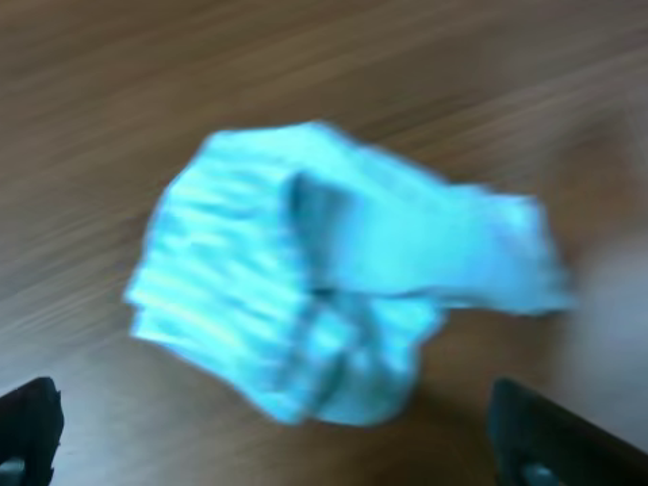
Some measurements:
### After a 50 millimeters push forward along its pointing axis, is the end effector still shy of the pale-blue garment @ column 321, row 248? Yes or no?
yes

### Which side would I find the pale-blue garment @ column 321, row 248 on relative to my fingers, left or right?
right

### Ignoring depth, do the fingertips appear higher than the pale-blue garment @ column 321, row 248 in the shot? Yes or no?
no

